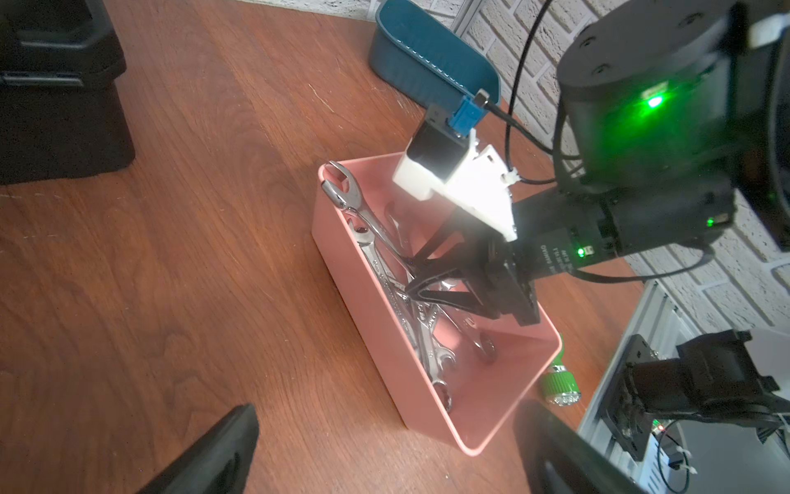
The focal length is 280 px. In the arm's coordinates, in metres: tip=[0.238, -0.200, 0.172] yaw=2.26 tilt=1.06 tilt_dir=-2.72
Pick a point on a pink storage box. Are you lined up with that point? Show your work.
Pink storage box: pixel (489, 388)
Spot straight below the gripper: (308, 416)
Offset right in the picture ≈ 0.152 m
Offset up in the picture ≈ 0.020 m
Picture right, in the arm's axes = (cos(yaw), sin(yaw)) = (cos(2.26), sin(2.26)) = (-0.636, 0.772)
Picture up, in the arm's axes = (-sin(yaw), cos(yaw)) = (-0.772, -0.636)
Move = offset right × picture right + offset up × picture up = 0.152 × (-0.636, 0.772) + 0.020 × (-0.772, -0.636) = (-0.112, 0.105) m
Goal = tip + move = (0.238, -0.200) + (-0.112, 0.105) = (0.126, -0.095) m
Length of the move = √((-0.112)² + 0.105²) = 0.154 m
Lined up (within 0.02 m)? 0.154 ≥ 0.02, so no
